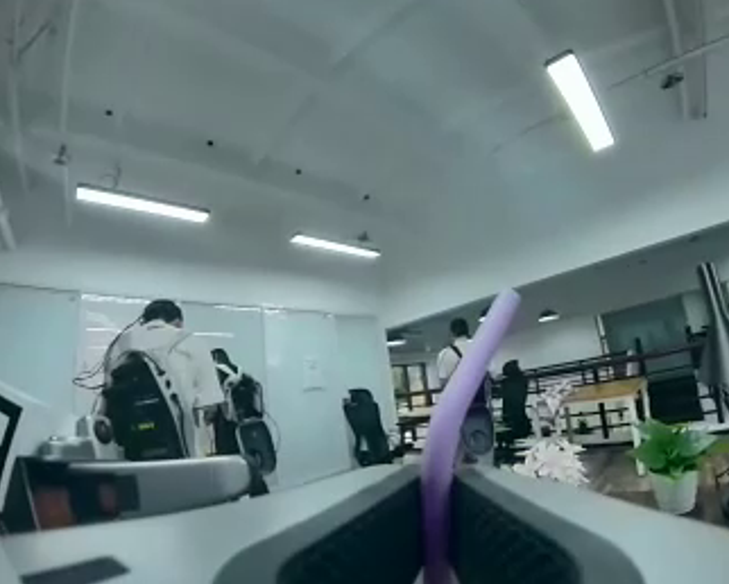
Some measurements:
The surface at (383, 381) appears at a camera distance of 559 cm.
In this image, the surface at (419, 390) is behind the surface at (657, 159) by roughly 264 cm.
The additional distance from the camera to the surface at (349, 374), beyond the surface at (614, 193), is 202 cm.
The surface at (261, 130) has a depth from the camera of 345 cm.
The z-distance from the camera to the surface at (612, 236) is 326 cm.
From the surface at (349, 374) to the surface at (383, 381) it is 66 cm.
